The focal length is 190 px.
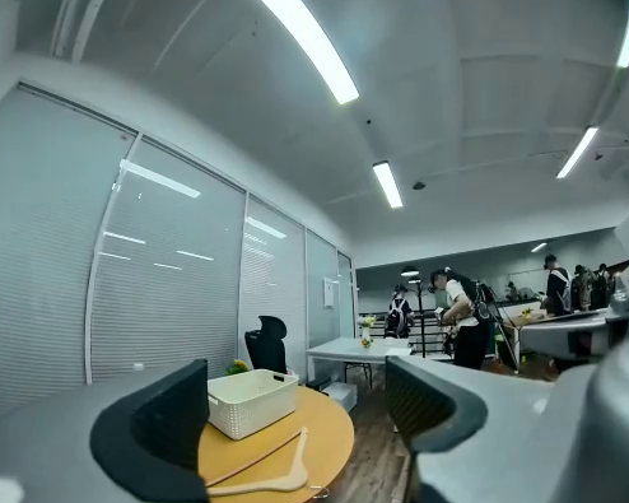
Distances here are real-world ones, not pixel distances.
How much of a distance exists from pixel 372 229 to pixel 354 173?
148.5 cm

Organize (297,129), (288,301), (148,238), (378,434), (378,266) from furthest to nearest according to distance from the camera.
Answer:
(378,266) → (297,129) → (288,301) → (378,434) → (148,238)

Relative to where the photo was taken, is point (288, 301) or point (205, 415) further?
point (288, 301)

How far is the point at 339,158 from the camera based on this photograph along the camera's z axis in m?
2.87

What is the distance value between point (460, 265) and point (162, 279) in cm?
575.0

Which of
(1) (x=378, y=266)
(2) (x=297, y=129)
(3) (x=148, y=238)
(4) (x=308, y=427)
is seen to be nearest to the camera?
(4) (x=308, y=427)

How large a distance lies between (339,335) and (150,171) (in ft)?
10.71

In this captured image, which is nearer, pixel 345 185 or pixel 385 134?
pixel 385 134

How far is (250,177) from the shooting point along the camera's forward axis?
1926 millimetres

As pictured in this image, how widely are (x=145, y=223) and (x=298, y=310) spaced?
1.77 meters

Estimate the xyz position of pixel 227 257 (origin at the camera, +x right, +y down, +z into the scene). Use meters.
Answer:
(-0.721, 0.046, 1.494)

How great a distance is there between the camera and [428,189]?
3.71m

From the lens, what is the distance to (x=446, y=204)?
139.78 inches

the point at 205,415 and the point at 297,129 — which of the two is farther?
the point at 297,129

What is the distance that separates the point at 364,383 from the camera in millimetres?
2455

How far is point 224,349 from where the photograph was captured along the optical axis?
50.30 inches

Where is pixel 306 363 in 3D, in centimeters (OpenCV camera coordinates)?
(-8.5, 137.7, 213.4)

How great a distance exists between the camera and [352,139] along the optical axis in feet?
8.38

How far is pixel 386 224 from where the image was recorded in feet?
13.54

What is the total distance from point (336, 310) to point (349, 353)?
58.27 inches

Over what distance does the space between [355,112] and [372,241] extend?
2.65 m

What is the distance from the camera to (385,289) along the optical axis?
16.139ft

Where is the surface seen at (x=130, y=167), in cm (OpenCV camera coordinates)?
(-119.5, -59.1, 90.5)
